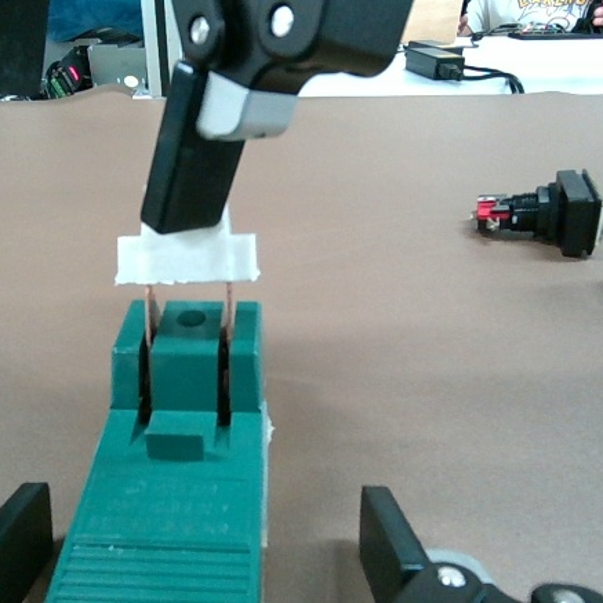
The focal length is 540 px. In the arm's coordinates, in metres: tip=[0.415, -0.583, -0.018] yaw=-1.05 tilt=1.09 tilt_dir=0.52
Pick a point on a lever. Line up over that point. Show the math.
Lever: pixel (188, 260)
Where the gripper would land: (203, 518)
Gap right in the picture: about -0.002 m
Gap up in the picture: about 0.028 m
Picture right, in the arm's axes = (cos(yaw), sin(yaw)) = (cos(-1.05), sin(-1.05)) = (0.498, -0.867)
Picture up, in the arm's axes = (-sin(yaw), cos(yaw)) = (0.867, 0.498)
Move = gap right * picture right + gap up * picture up = -0.002 * (0.498, -0.867) + 0.028 * (0.867, 0.498) = (0.023, 0.016) m
Goal = tip + move = (0.415, -0.583) + (0.023, 0.016) = (0.438, -0.567) m
Length of the move = sqrt(0.023^2 + 0.016^2) = 0.028 m
Lined up to begin with (within 0.02 m)? 0.028 >= 0.02, so no
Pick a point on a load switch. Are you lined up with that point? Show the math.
Load switch: pixel (185, 380)
Where the gripper would land: (203, 518)
Gap right in the picture: about -0.004 m
Gap up in the picture: about 0.008 m
Picture right, in the arm's axes = (cos(yaw), sin(yaw)) = (cos(-1.05), sin(-1.05)) = (0.498, -0.867)
Picture up, in the arm's axes = (-sin(yaw), cos(yaw)) = (0.867, 0.498)
Move = gap right * picture right + gap up * picture up = -0.004 * (0.498, -0.867) + 0.008 * (0.867, 0.498) = (0.005, 0.007) m
Goal = tip + move = (0.415, -0.583) + (0.005, 0.007) = (0.420, -0.576) m
Length of the move = sqrt(0.005^2 + 0.007^2) = 0.009 m
Lined up (within 0.02 m)? 0.009 < 0.02, so yes
